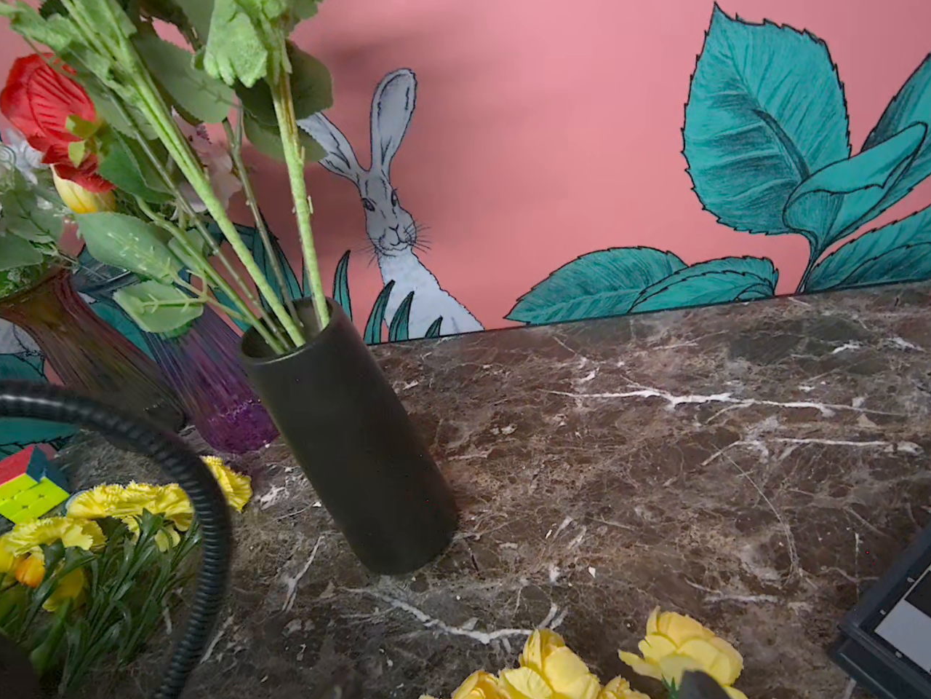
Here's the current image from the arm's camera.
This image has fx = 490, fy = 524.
Query: From the camera's view, which way should the black vase at (353,449) not be slid if it is meant to get closer to the yellow heads at (548,690) sideways: right or left?
Result: left
Query: If the black vase at (353,449) should be pushed toward the yellow heads at (548,690), do the fingers go on its left or right side in the camera image?
Result: left
Query: Sweeping upward from the bottom border of the picture, would the black vase at (353,449) be reached before the yellow heads at (548,690)?
Result: no
